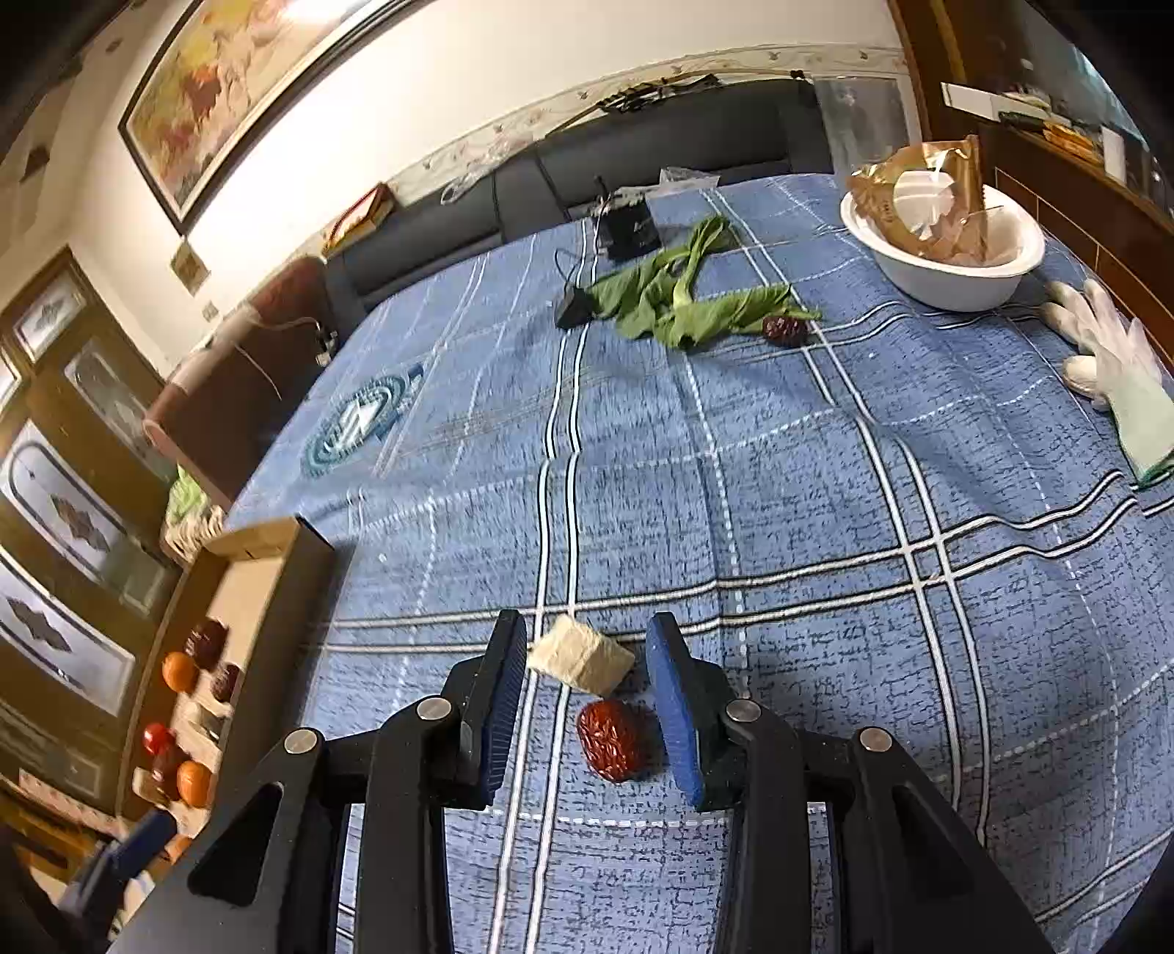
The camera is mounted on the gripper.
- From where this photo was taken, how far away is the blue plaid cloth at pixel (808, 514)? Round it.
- 17 centimetres.
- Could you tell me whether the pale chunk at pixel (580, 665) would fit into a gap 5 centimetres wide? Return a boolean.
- True
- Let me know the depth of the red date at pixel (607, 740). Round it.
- 13 centimetres.
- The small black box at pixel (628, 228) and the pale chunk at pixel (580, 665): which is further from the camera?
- The small black box.
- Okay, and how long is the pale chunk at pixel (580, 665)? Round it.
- 3 centimetres.
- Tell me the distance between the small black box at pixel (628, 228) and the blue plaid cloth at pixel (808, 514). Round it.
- 33 centimetres.
